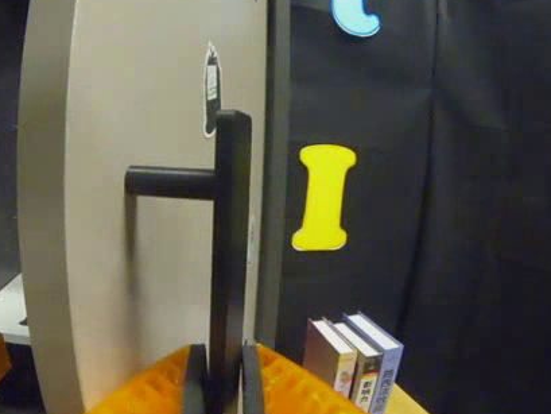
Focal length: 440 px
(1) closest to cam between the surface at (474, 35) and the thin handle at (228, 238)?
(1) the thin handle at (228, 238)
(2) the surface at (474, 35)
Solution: 1
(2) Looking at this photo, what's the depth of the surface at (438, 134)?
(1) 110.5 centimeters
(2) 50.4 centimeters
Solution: 1
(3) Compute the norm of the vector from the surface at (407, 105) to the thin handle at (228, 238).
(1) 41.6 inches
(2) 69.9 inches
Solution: 1
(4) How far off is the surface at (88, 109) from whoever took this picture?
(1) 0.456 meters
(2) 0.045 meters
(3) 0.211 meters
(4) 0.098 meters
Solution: 4
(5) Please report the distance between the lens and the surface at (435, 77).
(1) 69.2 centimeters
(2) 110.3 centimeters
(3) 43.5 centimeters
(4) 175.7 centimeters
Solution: 2
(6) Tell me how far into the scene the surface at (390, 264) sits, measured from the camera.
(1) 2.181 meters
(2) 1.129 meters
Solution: 2
